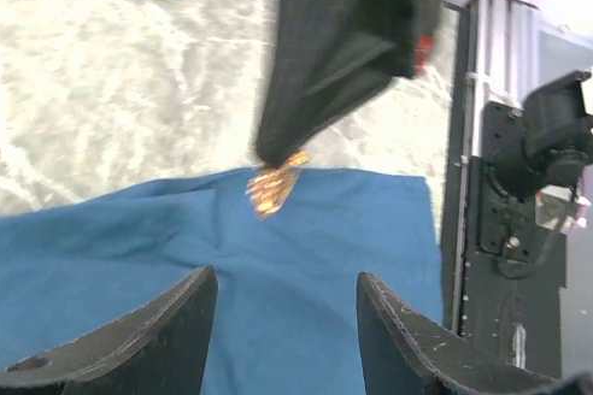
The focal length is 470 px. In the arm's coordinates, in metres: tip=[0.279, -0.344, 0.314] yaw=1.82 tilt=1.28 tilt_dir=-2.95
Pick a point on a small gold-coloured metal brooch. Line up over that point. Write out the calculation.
Small gold-coloured metal brooch: pixel (269, 189)
Where the gripper would land: (228, 367)
Error right in the image ≈ 0.001 m
Error up in the image ≈ 0.061 m
Image right, in the arm's axes = (cos(yaw), sin(yaw)) = (cos(1.82), sin(1.82)) = (-0.247, 0.969)
Image up, in the arm's axes = (-sin(yaw), cos(yaw)) = (-0.969, -0.247)
Move = error right × image right + error up × image up = 0.001 × (-0.247, 0.969) + 0.061 × (-0.969, -0.247) = (-0.059, -0.014) m
New position = tip + move = (0.279, -0.344) + (-0.059, -0.014) = (0.220, -0.358) m
Length of the move = √((-0.059)² + (-0.014)²) = 0.061 m
Already lined up (within 0.02 m)? 0.061 ≥ 0.02, so no
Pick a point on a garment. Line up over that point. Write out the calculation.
Garment: pixel (13, 286)
Where the gripper would land: (228, 367)
Error right in the image ≈ -0.150 m
Error up in the image ≈ 0.037 m
Image right, in the arm's axes = (cos(yaw), sin(yaw)) = (cos(1.82), sin(1.82)) = (-0.247, 0.969)
Image up, in the arm's axes = (-sin(yaw), cos(yaw)) = (-0.969, -0.247)
Move = error right × image right + error up × image up = -0.150 × (-0.247, 0.969) + 0.037 × (-0.969, -0.247) = (0.001, -0.154) m
New position = tip + move = (0.279, -0.344) + (0.001, -0.154) = (0.280, -0.498) m
Length of the move = √(0.001² + (-0.154)²) = 0.154 m
Already lined up (within 0.02 m)? 0.154 ≥ 0.02, so no
